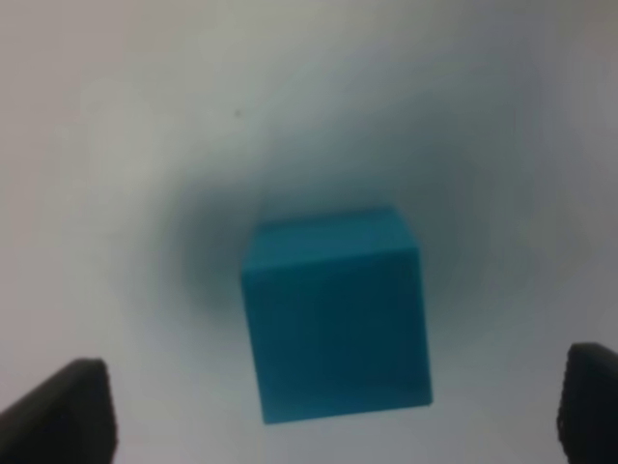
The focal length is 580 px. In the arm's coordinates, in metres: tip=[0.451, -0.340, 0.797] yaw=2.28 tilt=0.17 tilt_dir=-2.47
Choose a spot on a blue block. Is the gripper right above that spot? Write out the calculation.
Blue block: pixel (333, 294)
Where the gripper would land: (328, 368)
Offset right in the picture ≈ 0.002 m
Offset up in the picture ≈ 0.017 m
Picture right, in the arm's axes = (cos(yaw), sin(yaw)) = (cos(2.28), sin(2.28)) = (-0.651, 0.759)
Picture up, in the arm's axes = (-sin(yaw), cos(yaw)) = (-0.759, -0.651)
Move = offset right * picture right + offset up * picture up = 0.002 * (-0.651, 0.759) + 0.017 * (-0.759, -0.651) = (-0.014, -0.010) m
New position = tip + move = (0.451, -0.340) + (-0.014, -0.010) = (0.437, -0.350) m
Distance to move = sqrt((-0.014)^2 + (-0.010)^2) = 0.017 m
Lined up (within 0.02 m)? 0.017 < 0.02, so yes
